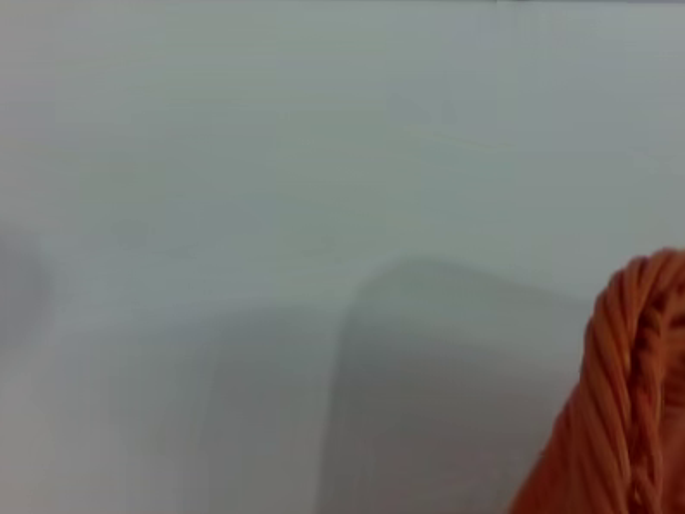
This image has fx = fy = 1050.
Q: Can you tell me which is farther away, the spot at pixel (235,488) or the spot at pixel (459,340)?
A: The spot at pixel (459,340).
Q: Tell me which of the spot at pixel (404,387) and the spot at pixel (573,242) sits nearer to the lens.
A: The spot at pixel (404,387).
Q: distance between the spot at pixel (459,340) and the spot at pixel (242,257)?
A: 2.7 inches.
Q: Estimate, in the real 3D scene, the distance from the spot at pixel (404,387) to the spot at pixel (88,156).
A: 4.2 inches.
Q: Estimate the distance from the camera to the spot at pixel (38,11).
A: 11.6 inches.
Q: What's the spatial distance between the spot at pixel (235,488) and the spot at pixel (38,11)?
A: 5.7 inches.
